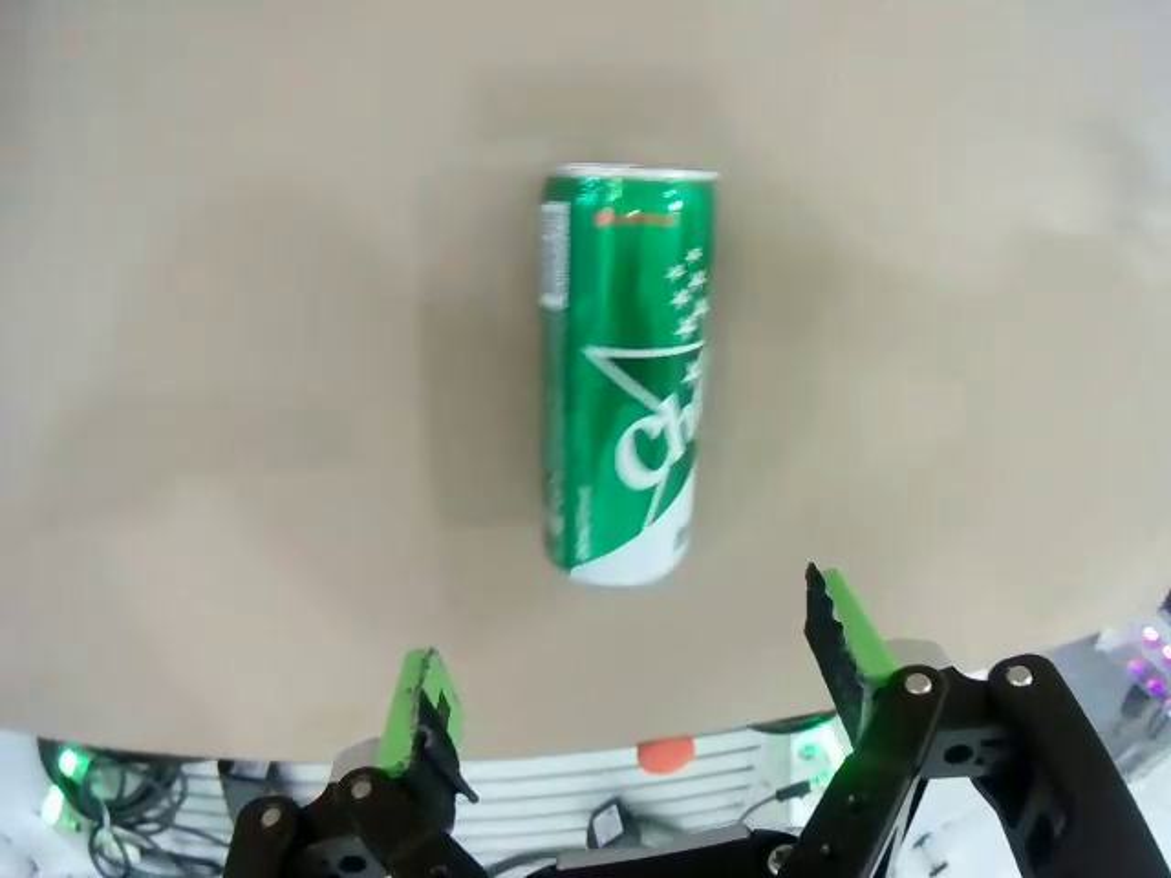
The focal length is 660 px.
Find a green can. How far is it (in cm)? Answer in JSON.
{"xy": [628, 229], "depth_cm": 17.7}
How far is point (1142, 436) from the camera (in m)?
0.302
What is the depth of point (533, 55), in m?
0.192
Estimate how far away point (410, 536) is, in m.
0.268
